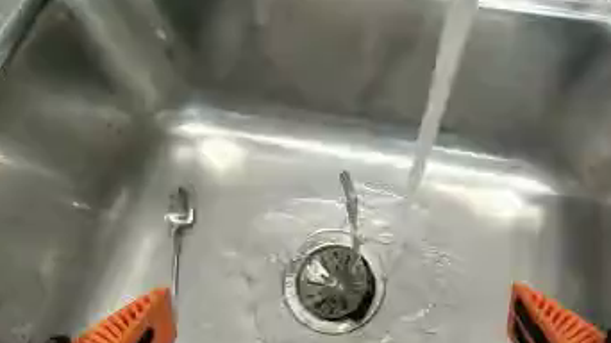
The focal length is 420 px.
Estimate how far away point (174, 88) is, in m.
0.470
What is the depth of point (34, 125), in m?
0.342
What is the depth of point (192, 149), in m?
0.506
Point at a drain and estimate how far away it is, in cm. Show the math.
Pixel: (334, 292)
Opposite edges: (295, 256), (370, 316)
Size in the image = √((370 − 295)² + (316 − 256)²) = 96 px
True size ≈ 10.5 cm
Distance = focal length × true size / size in the image = 420 × 10.5 / 96 = 45.9 cm
